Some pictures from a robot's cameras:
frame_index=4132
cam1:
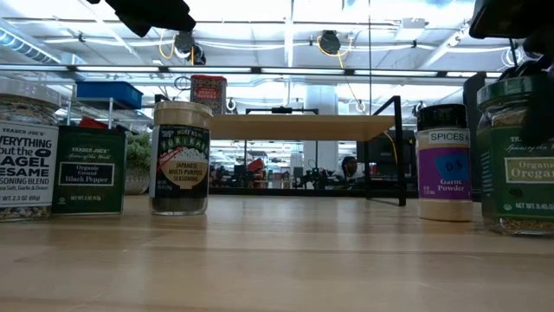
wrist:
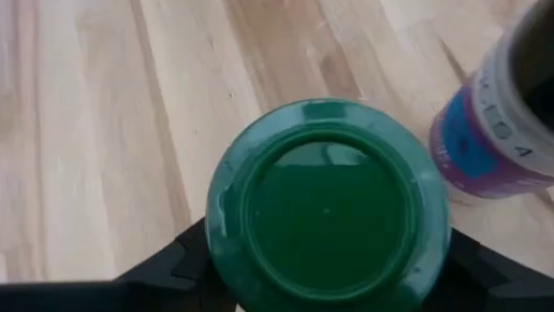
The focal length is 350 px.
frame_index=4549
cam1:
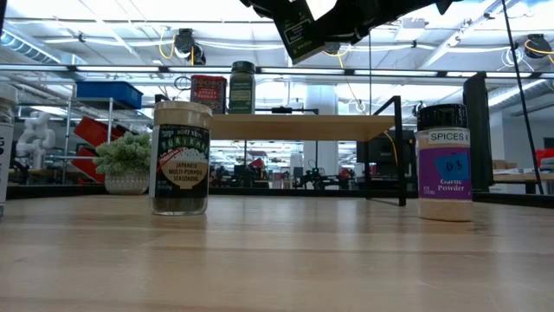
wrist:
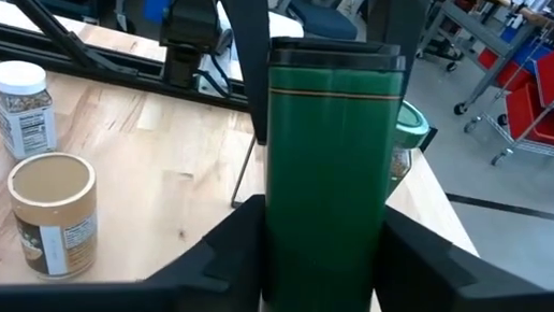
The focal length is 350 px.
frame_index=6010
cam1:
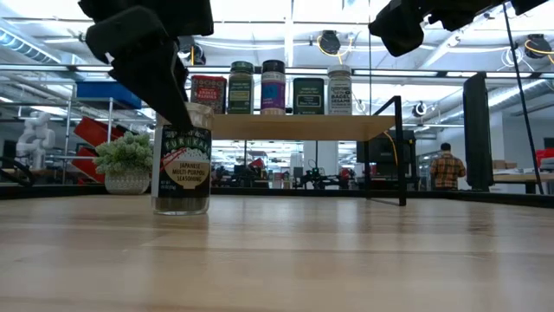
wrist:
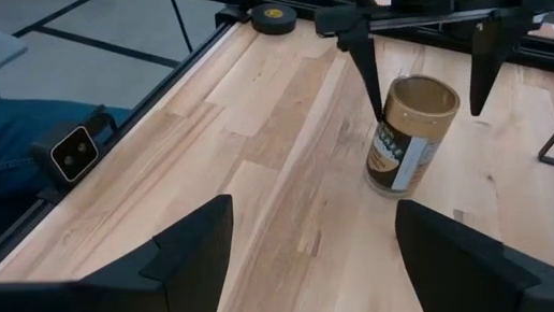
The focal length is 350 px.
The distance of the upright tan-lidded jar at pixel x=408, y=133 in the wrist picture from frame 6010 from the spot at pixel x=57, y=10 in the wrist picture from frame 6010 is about 290.8 cm.
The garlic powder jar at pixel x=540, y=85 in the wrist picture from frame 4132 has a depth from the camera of 7.4 cm.
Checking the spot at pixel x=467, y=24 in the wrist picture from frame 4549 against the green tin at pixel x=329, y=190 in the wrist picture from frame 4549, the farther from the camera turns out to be the spot at pixel x=467, y=24 in the wrist picture from frame 4549.
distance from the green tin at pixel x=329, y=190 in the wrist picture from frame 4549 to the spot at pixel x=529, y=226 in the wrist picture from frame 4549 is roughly 276.5 cm
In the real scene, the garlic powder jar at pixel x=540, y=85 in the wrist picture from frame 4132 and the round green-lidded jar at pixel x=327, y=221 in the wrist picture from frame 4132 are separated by 5.7 cm, point to point.
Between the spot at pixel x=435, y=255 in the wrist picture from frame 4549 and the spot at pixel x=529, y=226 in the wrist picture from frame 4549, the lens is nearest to the spot at pixel x=435, y=255 in the wrist picture from frame 4549.
